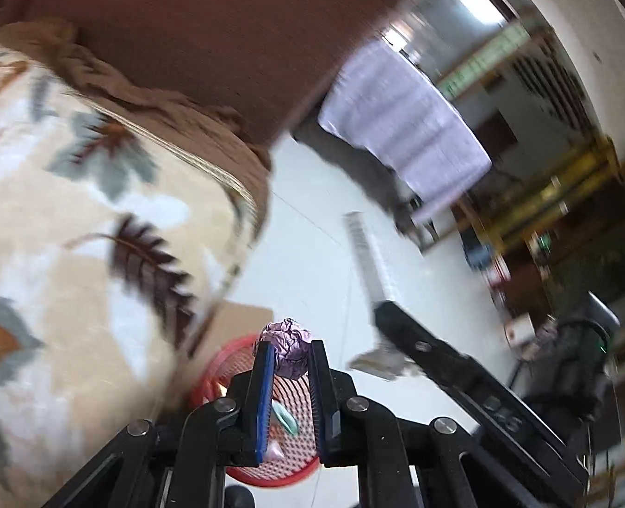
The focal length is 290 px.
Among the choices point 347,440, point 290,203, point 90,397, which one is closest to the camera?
point 347,440

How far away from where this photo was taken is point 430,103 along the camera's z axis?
124.2 centimetres

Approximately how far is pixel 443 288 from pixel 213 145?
1.85 m

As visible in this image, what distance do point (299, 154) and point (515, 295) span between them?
329.9 cm

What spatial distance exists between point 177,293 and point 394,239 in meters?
1.55

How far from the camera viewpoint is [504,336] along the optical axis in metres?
2.67

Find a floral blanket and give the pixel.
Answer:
(39, 254)

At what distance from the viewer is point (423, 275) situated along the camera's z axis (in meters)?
1.67

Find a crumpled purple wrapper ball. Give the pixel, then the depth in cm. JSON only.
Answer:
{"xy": [289, 347], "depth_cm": 12.9}

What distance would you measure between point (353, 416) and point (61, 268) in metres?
0.21

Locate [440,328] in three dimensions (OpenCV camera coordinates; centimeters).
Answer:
(74.3, 41.2, 148.5)

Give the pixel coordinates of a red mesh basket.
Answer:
[219,370]

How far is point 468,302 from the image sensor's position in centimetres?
210.4

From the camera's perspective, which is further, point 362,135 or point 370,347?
point 362,135

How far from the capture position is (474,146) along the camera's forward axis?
1327 mm

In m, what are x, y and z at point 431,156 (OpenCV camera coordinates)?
(0.669, -0.551, 1.434)

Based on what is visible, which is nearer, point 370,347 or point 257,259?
point 257,259

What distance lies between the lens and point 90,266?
16.5 centimetres

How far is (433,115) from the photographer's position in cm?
127.7

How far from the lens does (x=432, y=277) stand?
1.76m
